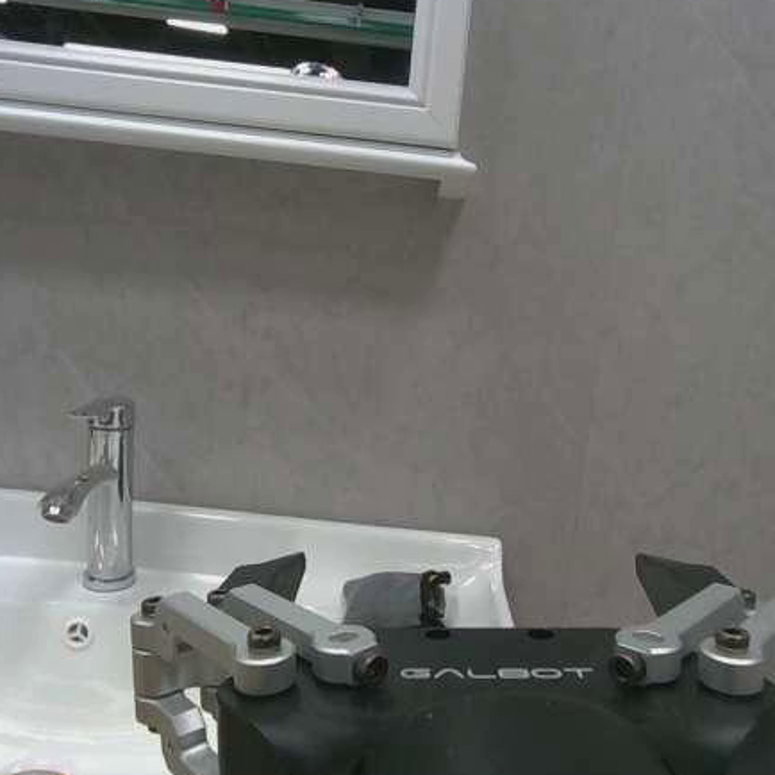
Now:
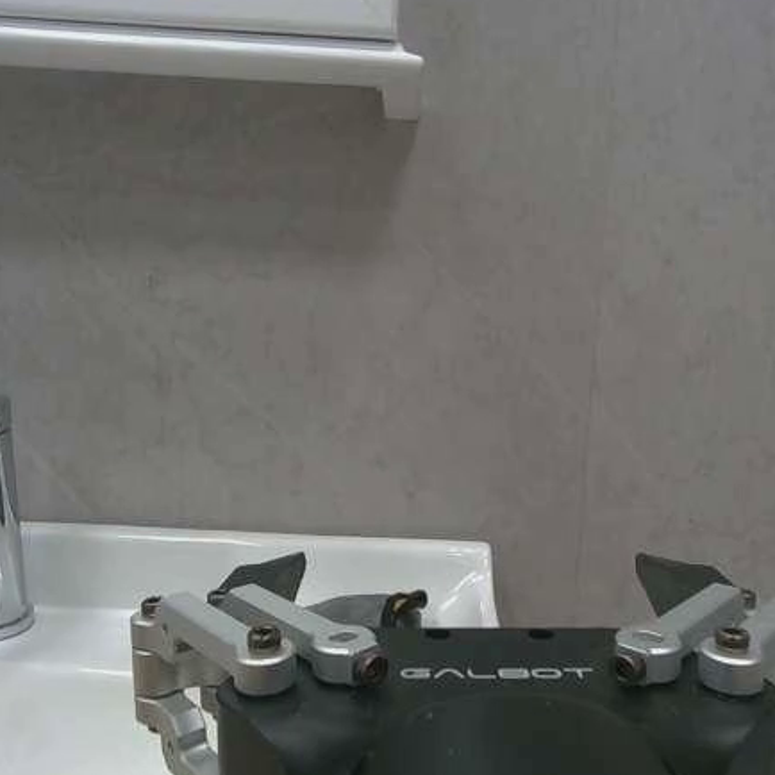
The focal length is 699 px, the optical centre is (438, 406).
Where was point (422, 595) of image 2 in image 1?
[447, 574]
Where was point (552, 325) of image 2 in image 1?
[560, 367]
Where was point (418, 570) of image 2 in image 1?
[443, 554]
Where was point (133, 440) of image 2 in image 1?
[219, 439]
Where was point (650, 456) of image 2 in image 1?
[634, 476]
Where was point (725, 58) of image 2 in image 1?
[709, 164]
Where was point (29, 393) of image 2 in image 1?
[139, 397]
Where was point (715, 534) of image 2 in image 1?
[683, 543]
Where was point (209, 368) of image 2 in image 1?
[285, 386]
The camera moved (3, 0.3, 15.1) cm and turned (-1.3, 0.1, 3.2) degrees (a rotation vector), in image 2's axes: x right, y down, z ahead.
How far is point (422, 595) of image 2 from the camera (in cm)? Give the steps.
In image 1: (447, 574)
Lens distortion: small
With the camera's turn undone = (447, 574) rotated by (1.3, -0.1, -3.2) degrees = (455, 557)
Shift in y = 557 - 595 = -38 px
Pixels from centre = 557 - 406 = 151 px
Depth = (focal length * move down - pixels from centre * move ahead) / shift = (699 * 0.3 - 151 * 15.1) / (-38) = (209.7 - 2280.1) / (-38) = -2070.4 / (-38) = 54.5 cm
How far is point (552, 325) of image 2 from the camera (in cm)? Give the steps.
In image 1: (560, 367)
Lens distortion: small
With the camera's turn undone = (560, 367) rotated by (1.3, -0.1, -3.2) degrees = (556, 344)
Shift in y = 344 - 325 = 19 px
Pixels from centre = 344 - 406 = -62 px
Depth = (focal length * move down - pixels from centre * move ahead) / shift = (699 * 0.3 - (-62) * 15.1) / 19 = (209.7 - (-936.2)) / 19 = 1145.9 / 19 = 60.3 cm
